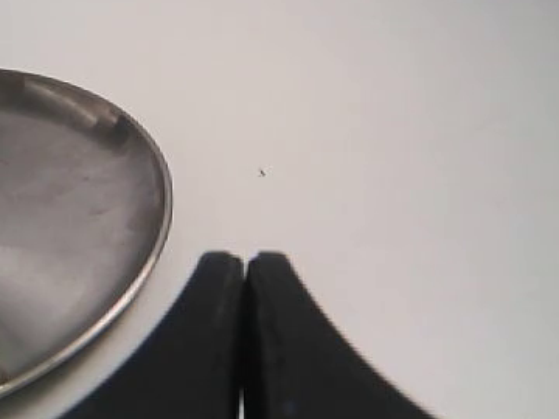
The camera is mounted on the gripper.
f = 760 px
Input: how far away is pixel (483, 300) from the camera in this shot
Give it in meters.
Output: 0.368
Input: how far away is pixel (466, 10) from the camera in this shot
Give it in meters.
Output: 0.617
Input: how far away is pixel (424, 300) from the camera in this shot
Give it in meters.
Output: 0.364
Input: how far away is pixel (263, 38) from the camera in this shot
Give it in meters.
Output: 0.547
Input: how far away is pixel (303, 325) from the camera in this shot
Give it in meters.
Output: 0.097
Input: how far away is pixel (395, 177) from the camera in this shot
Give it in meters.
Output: 0.434
